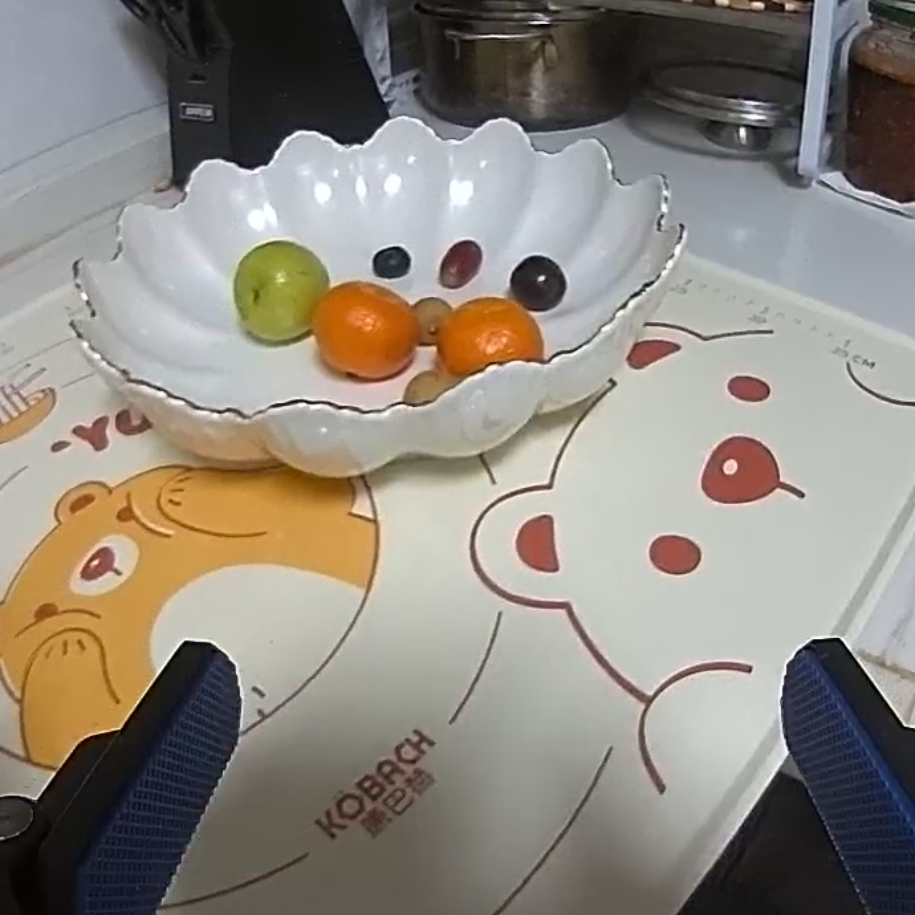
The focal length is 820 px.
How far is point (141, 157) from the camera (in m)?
0.587
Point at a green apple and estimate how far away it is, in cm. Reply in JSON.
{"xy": [280, 276], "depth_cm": 37.3}
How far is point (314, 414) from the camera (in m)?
0.255
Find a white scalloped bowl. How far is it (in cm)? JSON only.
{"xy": [162, 330], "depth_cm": 38.3}
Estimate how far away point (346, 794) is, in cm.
22.5
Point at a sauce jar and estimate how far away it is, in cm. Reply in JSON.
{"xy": [913, 66], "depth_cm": 48.3}
